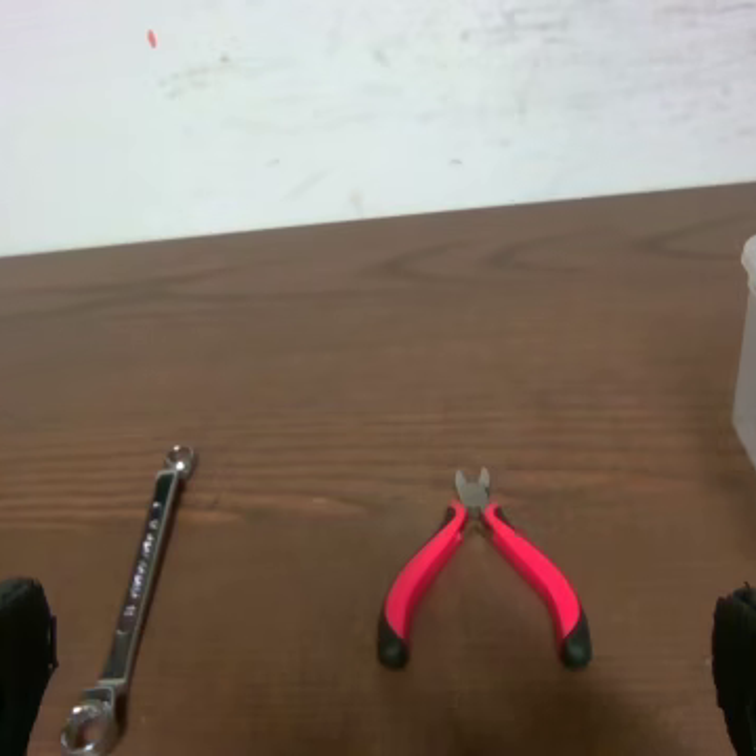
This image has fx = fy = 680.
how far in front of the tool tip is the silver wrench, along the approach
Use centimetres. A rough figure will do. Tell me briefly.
11 cm or so.
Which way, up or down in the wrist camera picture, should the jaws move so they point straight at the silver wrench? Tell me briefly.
In the picture, down.
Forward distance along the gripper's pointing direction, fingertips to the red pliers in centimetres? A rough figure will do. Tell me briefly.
Around 18 cm to go.
